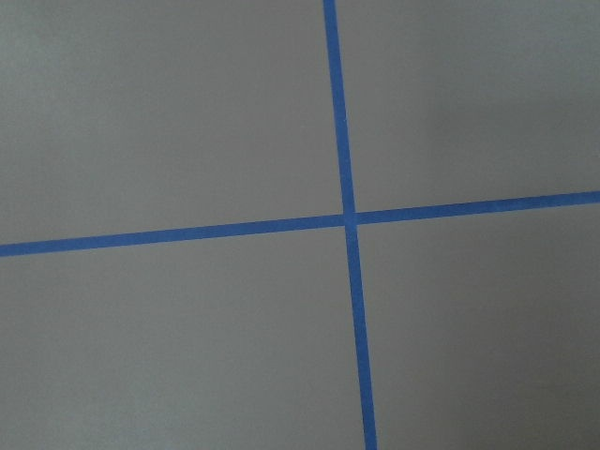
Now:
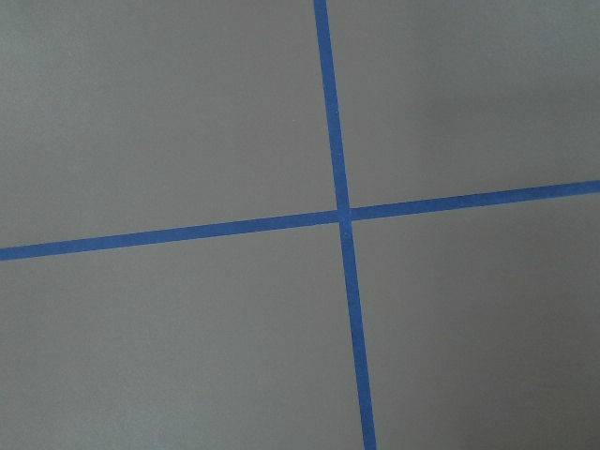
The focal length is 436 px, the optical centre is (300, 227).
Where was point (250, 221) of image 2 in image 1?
[259, 223]
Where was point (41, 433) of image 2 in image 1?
[50, 426]
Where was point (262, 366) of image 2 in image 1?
[268, 363]
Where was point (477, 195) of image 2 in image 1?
[478, 202]
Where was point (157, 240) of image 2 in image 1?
[169, 240]
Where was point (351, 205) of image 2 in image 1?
[356, 210]
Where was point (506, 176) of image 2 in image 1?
[506, 185]
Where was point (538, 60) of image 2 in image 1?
[538, 74]
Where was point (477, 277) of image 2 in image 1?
[477, 281]
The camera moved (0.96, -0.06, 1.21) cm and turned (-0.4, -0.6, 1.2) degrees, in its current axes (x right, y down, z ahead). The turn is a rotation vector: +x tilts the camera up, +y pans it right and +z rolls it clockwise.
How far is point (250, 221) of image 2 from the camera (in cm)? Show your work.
In image 1: (259, 223)
Lens distortion: small
Corrected for the turn = (259, 223) rotated by (0.4, 0.6, -1.2) degrees = (263, 221)
Disparity in x = 263 - 250 = 13 px
Pixels from centre = 263 - 300 = -37 px
Depth = (focal length * move right - pixels from centre * move ahead) / disparity = (436 * 0.96 - (-37) * 1.21) / 13 = (418.56 - (-44.77)) / 13 = 463.33 / 13 = 35.6 cm
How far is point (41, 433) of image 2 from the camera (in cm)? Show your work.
In image 1: (50, 426)
Lens distortion: small
Corrected for the turn = (50, 426) rotated by (0.4, 0.6, -1.2) degrees = (61, 426)
Disparity in x = 61 - 41 = 20 px
Pixels from centre = 61 - 300 = -239 px
Depth = (focal length * move right - pixels from centre * move ahead) / disparity = (436 * 0.96 - (-239) * 1.21) / 20 = (418.56 - (-289.19)) / 20 = 707.75 / 20 = 35.4 cm
